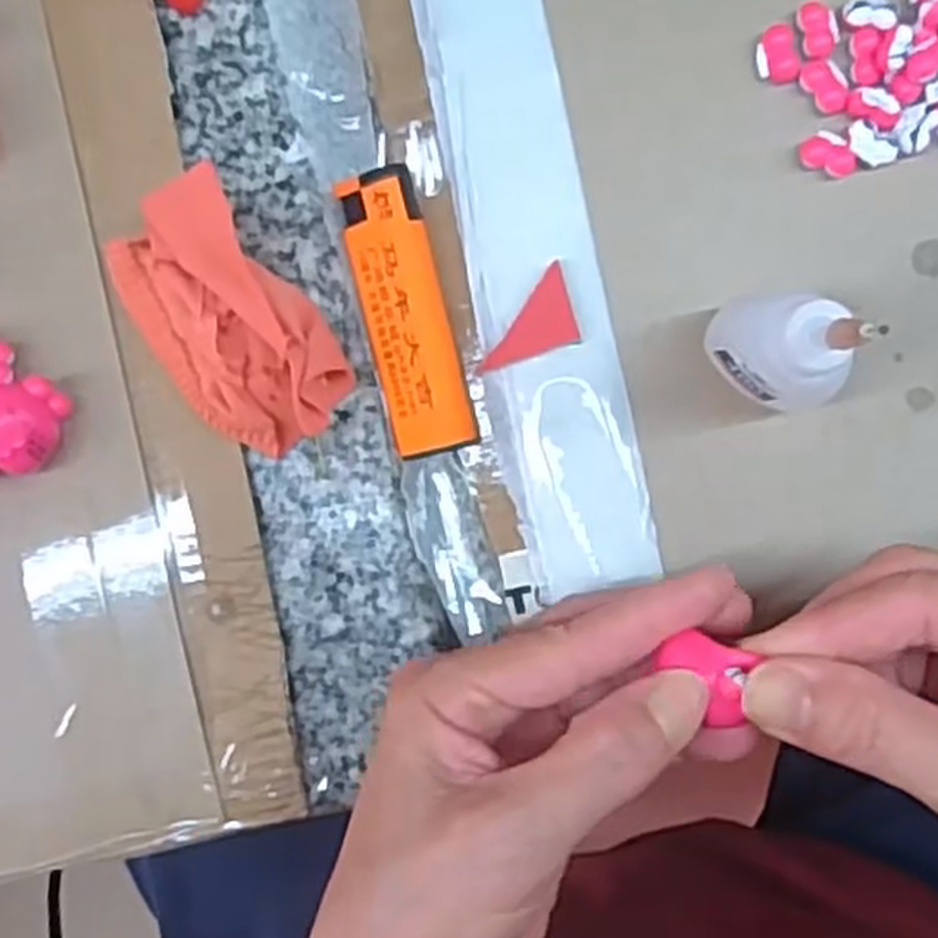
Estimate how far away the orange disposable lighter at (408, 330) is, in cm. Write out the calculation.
Endpoints: (370, 172), (441, 453)
Physical size ≈ 8.2 cm
Size in the image = √((441 - 370)² + (453 - 172)²) = 290 px
Focal length ≈ 1050 px
Depth = focal length · physical size / size in the image = 1050 · 8.2 / 290 = 29.7 cm
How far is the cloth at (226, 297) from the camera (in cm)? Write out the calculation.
Endpoints: (142, 200), (316, 436)
Physical size ≈ 8.2 cm
Size in the image = √((316 - 142)² + (436 - 200)²) = 293 px
Depth = focal length · physical size / size in the image = 1050 · 8.2 / 293 = 29.4 cm
